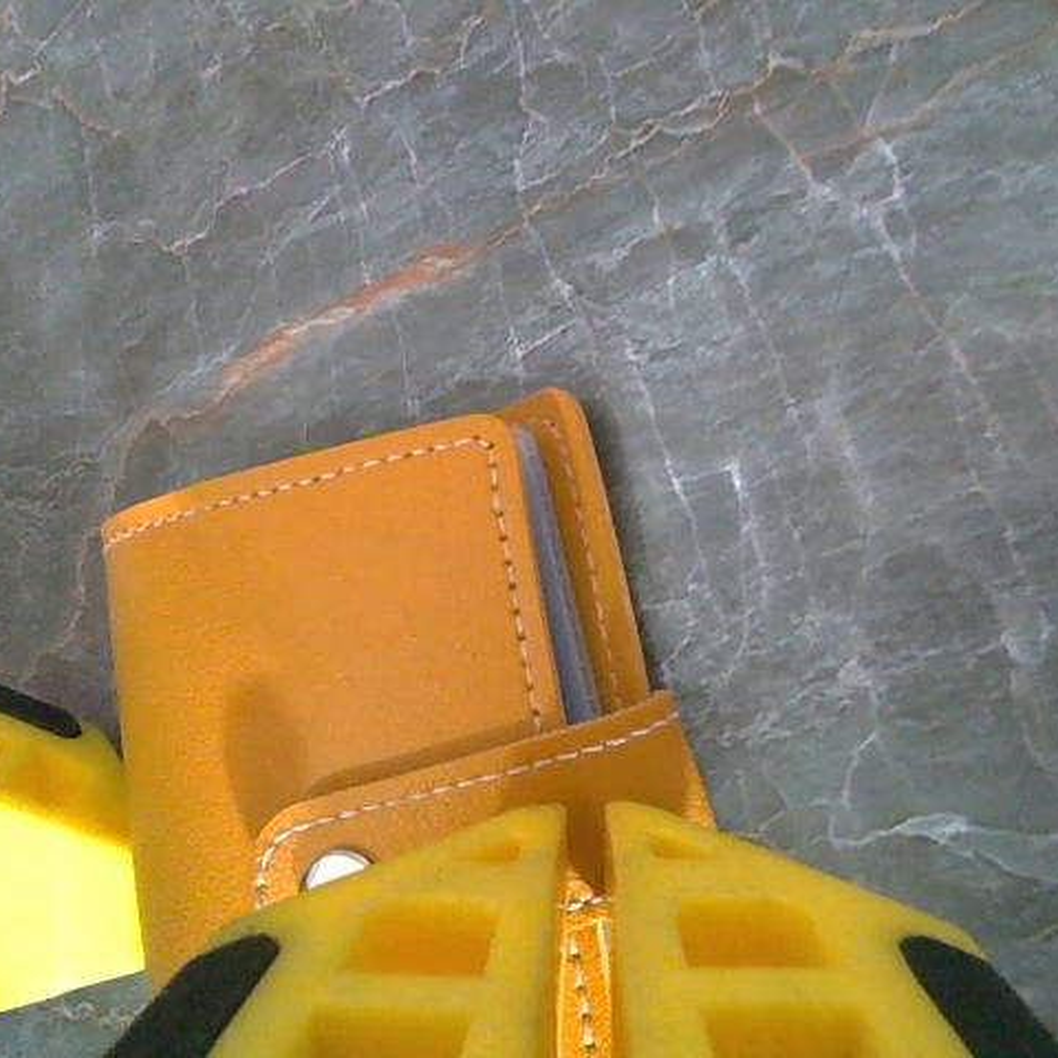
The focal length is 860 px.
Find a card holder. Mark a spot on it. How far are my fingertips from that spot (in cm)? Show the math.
Where the fingertips would meet: pixel (587, 846), depth ≈ 9.3 cm
Card holder: pixel (333, 616), depth ≈ 10.4 cm
Forward = object depth - fingertip depth = 10.4 - 9.3 = 1.1 cm
Right of the fingertips ≈ -3.1 cm
Down from the fingertips ≈ -2.4 cm
Total distance = √(forward² + right² + down²) = √(1.1² + (-3.1)² + (-2.4)²) = 4.1 cm
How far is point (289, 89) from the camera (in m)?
0.145
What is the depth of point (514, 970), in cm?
6.0
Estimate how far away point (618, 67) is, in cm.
11.7
